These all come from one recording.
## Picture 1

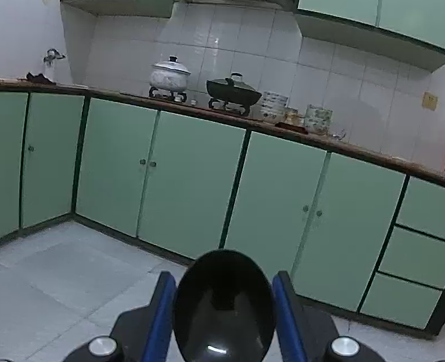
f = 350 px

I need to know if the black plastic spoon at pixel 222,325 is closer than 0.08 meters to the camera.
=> No
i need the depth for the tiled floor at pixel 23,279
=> Roughly 1.24 meters
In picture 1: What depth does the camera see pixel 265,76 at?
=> Roughly 2.02 meters
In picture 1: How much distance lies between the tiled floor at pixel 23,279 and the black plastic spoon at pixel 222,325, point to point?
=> Roughly 1.45 meters
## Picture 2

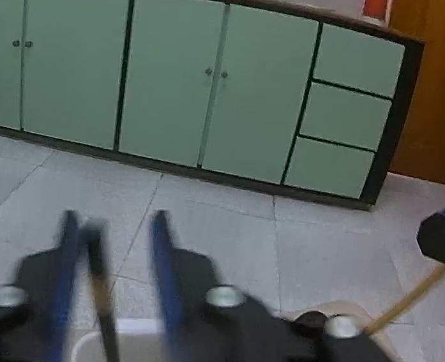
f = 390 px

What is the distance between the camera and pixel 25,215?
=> Roughly 1.20 meters
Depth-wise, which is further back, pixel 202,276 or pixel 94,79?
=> Pixel 94,79
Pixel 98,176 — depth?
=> Roughly 1.54 meters
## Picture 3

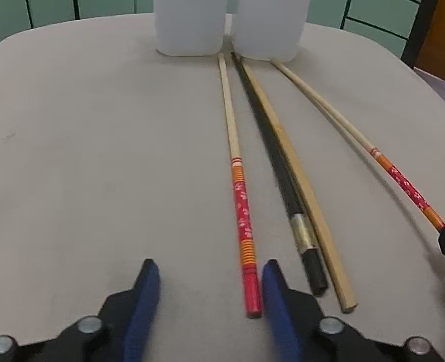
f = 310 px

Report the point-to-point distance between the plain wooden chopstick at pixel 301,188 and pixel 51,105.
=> Roughly 0.19 meters
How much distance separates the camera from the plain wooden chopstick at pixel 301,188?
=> Roughly 0.16 meters
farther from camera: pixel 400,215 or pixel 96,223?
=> Pixel 400,215
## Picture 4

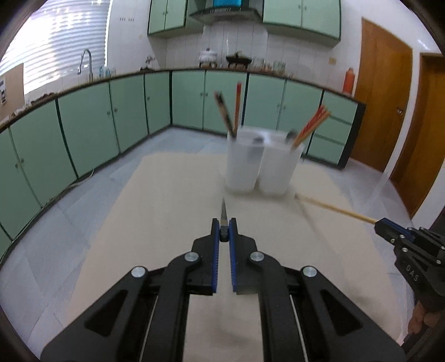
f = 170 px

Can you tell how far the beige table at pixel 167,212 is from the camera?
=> Roughly 0.31 meters
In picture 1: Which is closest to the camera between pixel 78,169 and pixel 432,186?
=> Pixel 432,186
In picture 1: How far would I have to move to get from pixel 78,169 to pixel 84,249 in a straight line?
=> Roughly 0.50 meters
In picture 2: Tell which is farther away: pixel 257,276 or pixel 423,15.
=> Pixel 423,15
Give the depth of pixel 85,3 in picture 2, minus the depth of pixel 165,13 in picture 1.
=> -0.76 meters
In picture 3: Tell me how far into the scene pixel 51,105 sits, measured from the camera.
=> Roughly 0.20 meters
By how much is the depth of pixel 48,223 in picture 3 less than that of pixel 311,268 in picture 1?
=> 1.39 meters
